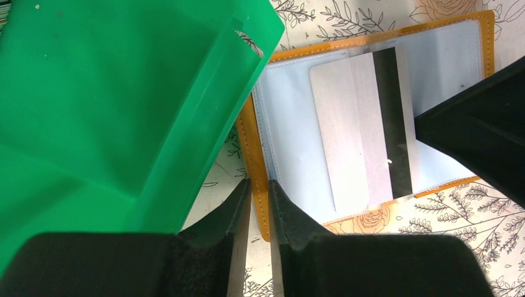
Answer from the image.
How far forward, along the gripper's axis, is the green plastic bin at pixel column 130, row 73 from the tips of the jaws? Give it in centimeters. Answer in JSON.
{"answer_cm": 3.3}
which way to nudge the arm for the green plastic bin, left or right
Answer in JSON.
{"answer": "left"}
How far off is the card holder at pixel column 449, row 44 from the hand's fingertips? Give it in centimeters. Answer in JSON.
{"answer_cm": 13.2}
